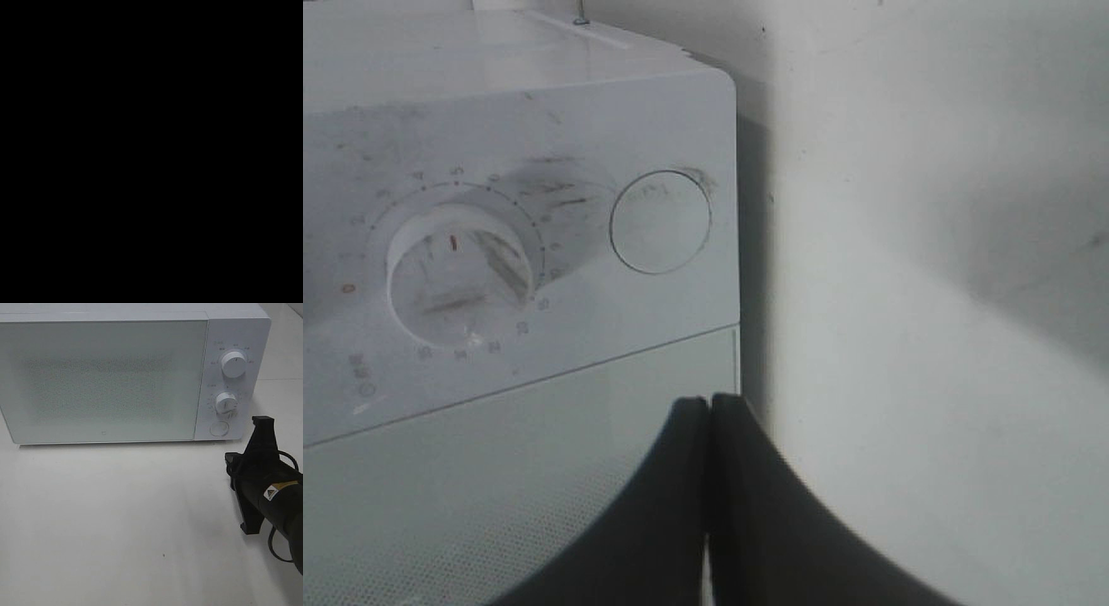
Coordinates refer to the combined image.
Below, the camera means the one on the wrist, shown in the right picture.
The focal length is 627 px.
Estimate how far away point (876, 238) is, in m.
0.18
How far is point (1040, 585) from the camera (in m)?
0.15
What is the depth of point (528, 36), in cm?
27.8
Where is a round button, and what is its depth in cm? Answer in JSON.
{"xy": [662, 224], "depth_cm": 20.6}
